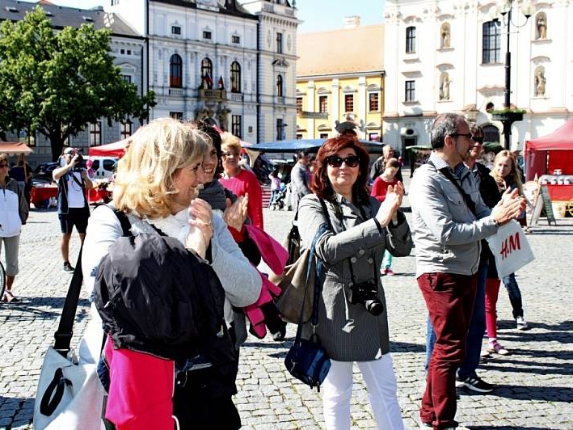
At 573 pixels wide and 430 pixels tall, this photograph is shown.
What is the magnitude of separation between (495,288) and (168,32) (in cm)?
5384

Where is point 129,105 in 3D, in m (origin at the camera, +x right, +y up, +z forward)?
(-9.42, 6.58, 44.05)

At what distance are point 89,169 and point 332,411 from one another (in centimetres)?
2744

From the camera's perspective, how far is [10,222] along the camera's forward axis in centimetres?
864

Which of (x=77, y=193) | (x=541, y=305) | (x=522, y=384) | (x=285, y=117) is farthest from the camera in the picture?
(x=285, y=117)

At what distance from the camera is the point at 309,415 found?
4831mm

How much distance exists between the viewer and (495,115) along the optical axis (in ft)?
67.2

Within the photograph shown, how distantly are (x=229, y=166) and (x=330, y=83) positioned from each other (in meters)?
67.5

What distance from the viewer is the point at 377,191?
1064 centimetres

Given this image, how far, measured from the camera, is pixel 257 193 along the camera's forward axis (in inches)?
257

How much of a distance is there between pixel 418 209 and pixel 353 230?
93 cm

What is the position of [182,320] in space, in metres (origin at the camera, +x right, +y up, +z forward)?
(-0.32, -0.32, 2.24)

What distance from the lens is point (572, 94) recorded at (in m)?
56.5

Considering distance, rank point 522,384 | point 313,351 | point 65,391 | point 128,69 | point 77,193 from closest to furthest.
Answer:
1. point 65,391
2. point 313,351
3. point 522,384
4. point 77,193
5. point 128,69

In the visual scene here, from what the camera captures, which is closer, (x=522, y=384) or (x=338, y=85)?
(x=522, y=384)

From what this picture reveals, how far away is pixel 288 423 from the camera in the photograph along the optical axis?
4680 millimetres

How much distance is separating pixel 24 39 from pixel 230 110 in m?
21.5

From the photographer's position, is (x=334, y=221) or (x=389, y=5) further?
(x=389, y=5)

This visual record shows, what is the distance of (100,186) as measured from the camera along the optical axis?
20176 mm

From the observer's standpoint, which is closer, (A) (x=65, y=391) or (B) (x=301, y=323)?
(A) (x=65, y=391)

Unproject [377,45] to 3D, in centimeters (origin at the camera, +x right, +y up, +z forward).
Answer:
(876, 1640, 7139)

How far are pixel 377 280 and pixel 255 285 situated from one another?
1277 millimetres

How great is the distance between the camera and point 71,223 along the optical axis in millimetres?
10915
